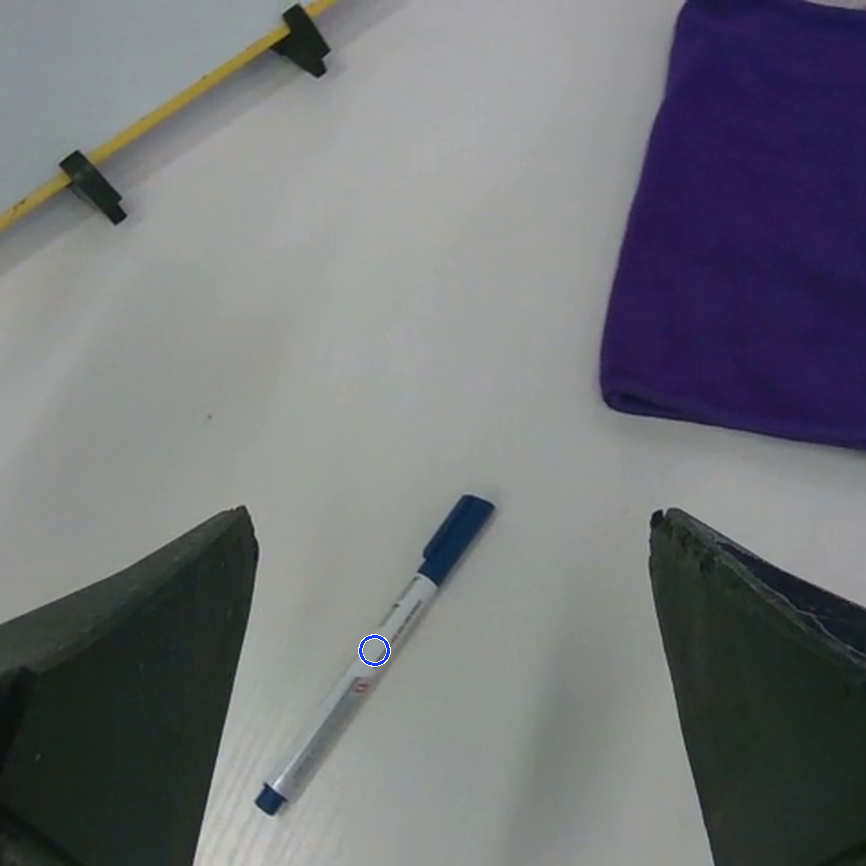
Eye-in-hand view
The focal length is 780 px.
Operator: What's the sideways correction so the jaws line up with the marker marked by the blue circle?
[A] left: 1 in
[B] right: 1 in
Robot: A
